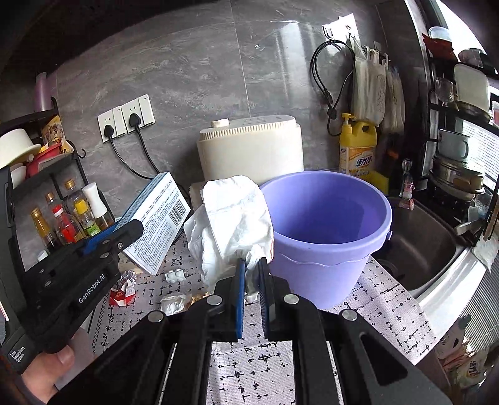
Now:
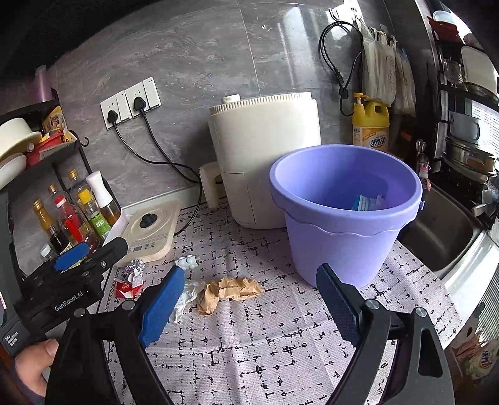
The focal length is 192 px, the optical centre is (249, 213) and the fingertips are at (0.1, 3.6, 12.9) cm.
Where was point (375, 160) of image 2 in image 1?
[351, 187]
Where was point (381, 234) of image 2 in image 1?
[343, 263]
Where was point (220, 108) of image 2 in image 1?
[208, 134]
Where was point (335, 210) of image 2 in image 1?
[299, 242]
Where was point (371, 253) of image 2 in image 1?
[338, 277]
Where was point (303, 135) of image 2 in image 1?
[285, 161]
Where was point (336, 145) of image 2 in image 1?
[314, 172]
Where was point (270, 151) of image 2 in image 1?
[252, 177]
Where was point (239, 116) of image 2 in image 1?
[225, 144]
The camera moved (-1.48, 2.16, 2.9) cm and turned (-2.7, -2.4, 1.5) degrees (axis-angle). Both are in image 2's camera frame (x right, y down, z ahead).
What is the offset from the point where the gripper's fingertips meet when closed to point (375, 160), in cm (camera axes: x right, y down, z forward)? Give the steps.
Match in image 1: (351, 187)
Lens distortion: too large to triangulate
Depth ≈ 24.3 cm
Right of the camera ≈ 19.6 cm
Down from the camera ≈ -8.3 cm
Offset = (right, down, depth) - fingertips = (19.6, -8.3, 24.3) - (0.1, 3.6, 12.9) = (19.5, -11.9, 11.4) cm
Would closing now pinch that exact spot? no
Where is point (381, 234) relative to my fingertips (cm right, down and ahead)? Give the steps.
Match in image 1: (343, 263)
Lens distortion: too large to triangulate
Depth ≈ 14.5 cm
Right of the camera ≈ 12.1 cm
Down from the camera ≈ 1.9 cm
Offset = (right, down, depth) - fingertips = (12.1, 1.9, 14.5) - (0.1, 3.6, 12.9) = (12.0, -1.7, 1.6) cm
Would closing now pinch that exact spot? no
